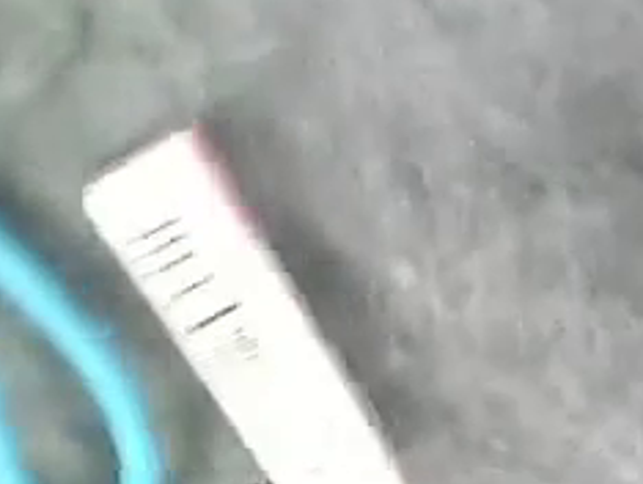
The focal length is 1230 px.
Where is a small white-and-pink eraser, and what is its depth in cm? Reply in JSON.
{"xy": [240, 342], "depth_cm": 18.1}
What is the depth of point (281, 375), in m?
0.183
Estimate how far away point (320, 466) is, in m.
0.187
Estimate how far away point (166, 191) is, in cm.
17.6
